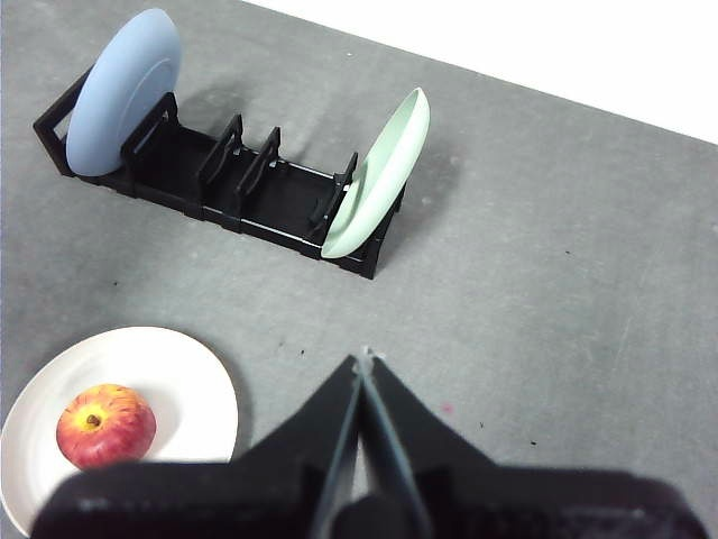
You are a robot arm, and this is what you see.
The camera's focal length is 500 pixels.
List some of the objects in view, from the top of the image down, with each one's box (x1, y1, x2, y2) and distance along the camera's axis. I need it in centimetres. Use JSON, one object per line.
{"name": "white plate", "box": [66, 8, 181, 176], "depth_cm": 49.4}
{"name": "black dish rack", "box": [34, 70, 404, 278], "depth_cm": 61.9}
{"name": "white plate", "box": [321, 88, 430, 258], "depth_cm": 43.6}
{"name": "white plate", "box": [0, 327, 238, 536], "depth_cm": 49.6}
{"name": "red apple", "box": [56, 384, 156, 469], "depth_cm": 41.3}

